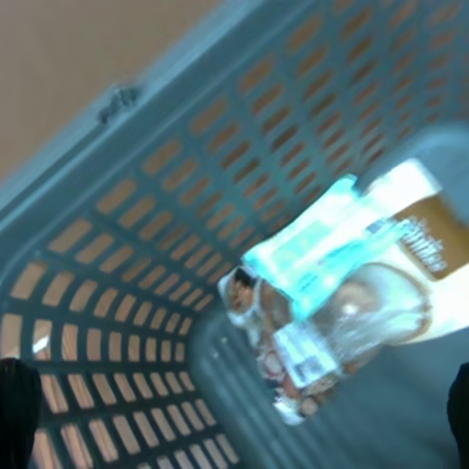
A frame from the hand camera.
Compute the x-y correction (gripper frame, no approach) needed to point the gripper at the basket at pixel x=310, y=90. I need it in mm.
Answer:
right: 51 mm, then up: 34 mm
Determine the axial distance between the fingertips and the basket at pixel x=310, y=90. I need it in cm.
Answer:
approximately 23.2 cm
